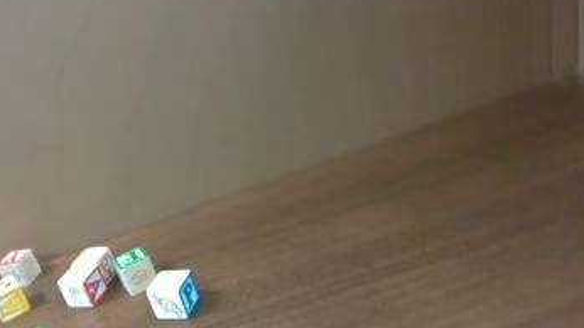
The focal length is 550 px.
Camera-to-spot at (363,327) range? 388 millimeters
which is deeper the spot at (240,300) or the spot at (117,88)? the spot at (117,88)
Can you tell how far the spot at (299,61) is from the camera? 627 millimeters
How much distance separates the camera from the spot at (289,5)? 604 millimeters
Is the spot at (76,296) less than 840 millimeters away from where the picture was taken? yes
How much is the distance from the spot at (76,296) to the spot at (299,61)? 346 millimeters
